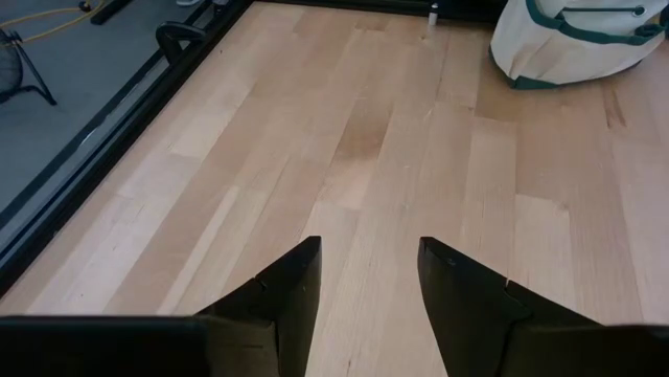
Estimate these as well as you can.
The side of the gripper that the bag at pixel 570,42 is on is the right.
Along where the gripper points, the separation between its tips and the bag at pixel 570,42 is 29 cm.
